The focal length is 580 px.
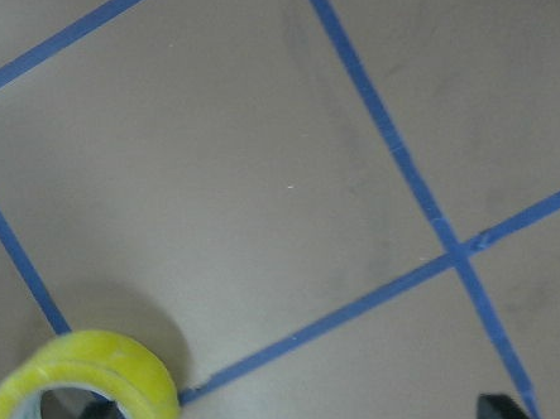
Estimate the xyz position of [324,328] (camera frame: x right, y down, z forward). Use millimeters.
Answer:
(28, 76, 374)

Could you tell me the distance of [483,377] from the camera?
1.244ft

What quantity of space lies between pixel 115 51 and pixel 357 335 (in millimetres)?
231

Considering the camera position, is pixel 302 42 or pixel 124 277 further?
pixel 124 277

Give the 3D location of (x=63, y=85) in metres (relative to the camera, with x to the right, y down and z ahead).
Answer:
(-0.132, -0.076, 0.350)

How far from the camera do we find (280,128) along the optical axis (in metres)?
0.354

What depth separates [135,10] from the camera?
0.343 metres

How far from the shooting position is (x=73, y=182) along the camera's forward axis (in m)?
0.360

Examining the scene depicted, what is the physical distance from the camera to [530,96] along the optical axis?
35.1cm

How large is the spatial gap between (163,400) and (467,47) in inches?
10.87

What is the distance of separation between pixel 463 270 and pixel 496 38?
0.463 ft

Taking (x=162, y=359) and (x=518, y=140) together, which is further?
(x=162, y=359)

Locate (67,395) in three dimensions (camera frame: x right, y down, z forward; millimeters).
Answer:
(-140, 123, 383)

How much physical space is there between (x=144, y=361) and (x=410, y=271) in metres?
0.173

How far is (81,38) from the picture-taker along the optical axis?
1.136 feet

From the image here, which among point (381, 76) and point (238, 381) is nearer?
point (381, 76)

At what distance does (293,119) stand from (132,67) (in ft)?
0.338

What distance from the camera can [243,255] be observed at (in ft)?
1.204

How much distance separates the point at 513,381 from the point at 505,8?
0.231m

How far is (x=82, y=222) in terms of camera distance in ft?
1.194

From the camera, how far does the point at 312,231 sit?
364 mm
